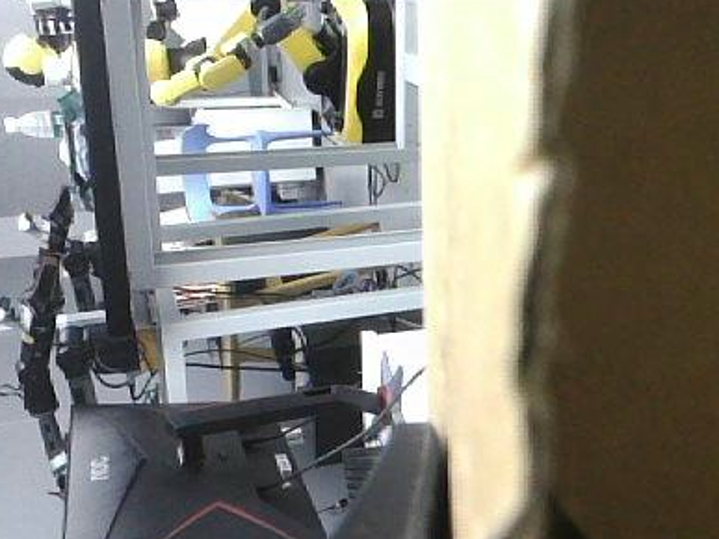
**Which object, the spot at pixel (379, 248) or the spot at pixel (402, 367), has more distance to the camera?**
The spot at pixel (379, 248)

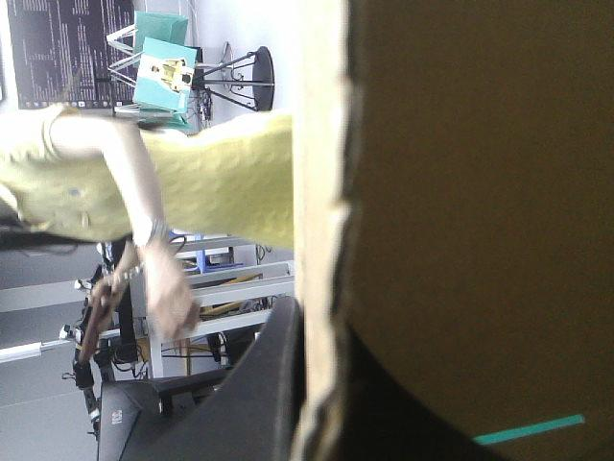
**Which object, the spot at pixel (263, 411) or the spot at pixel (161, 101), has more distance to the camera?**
The spot at pixel (161, 101)

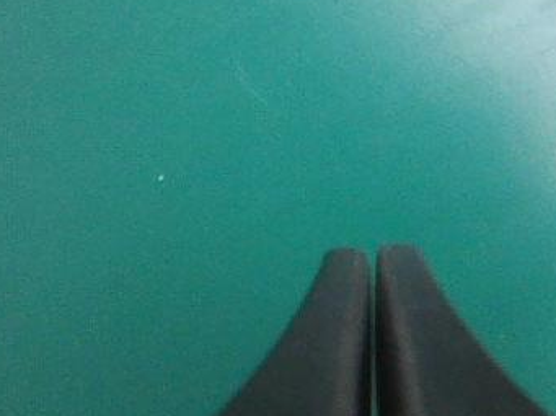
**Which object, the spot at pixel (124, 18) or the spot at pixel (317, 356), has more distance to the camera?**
The spot at pixel (124, 18)

